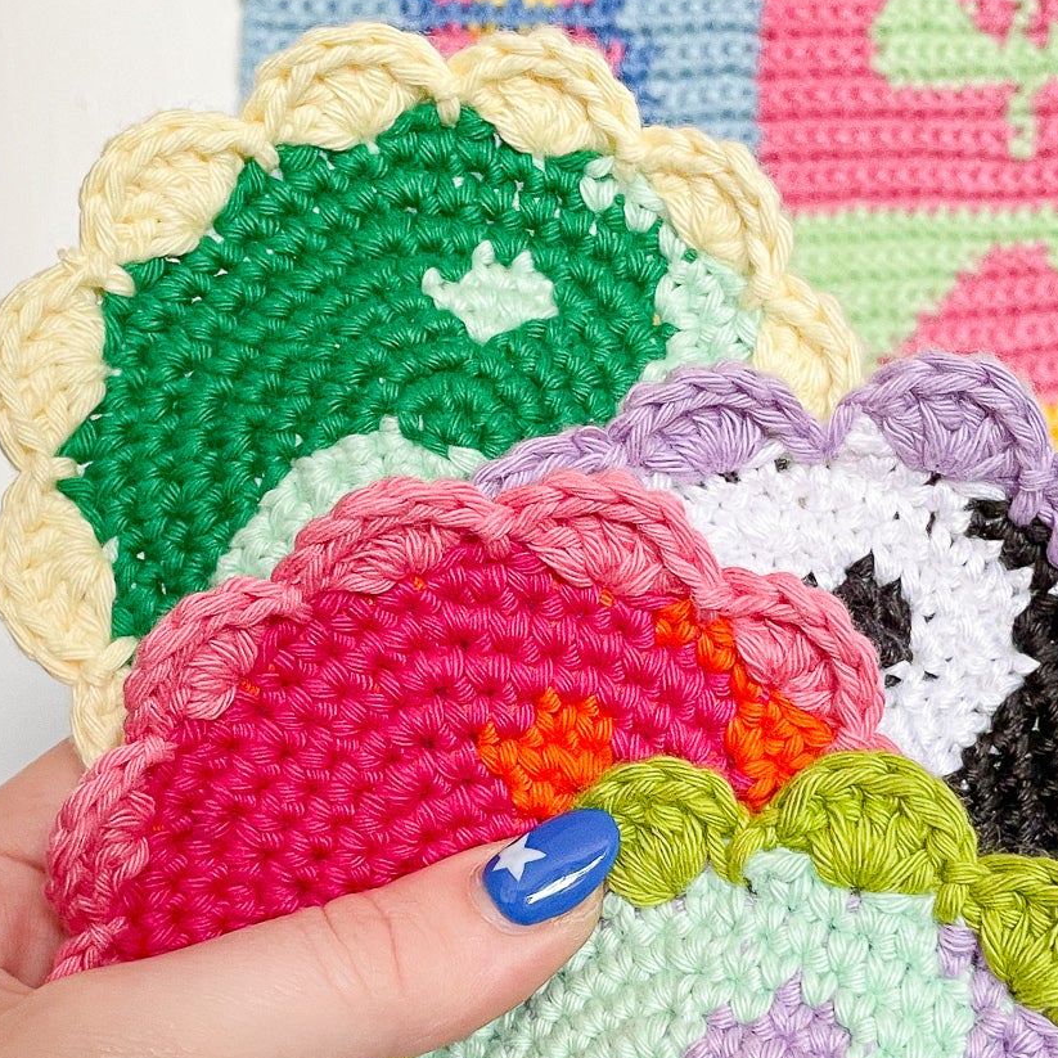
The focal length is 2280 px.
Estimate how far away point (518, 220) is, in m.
0.354
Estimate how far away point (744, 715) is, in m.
0.322
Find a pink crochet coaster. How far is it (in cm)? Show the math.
Pixel: (421, 733)
Edges: (58, 963), (712, 559)
Size in pixels = √((712 − 58)² + (963 − 559)²) = 769 px
Physical size ≈ 11.0 cm
Distance from the camera = focal length × physical size / size in pixels = 2280 × 11.0 / 769 = 32.6 cm
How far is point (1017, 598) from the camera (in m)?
0.338
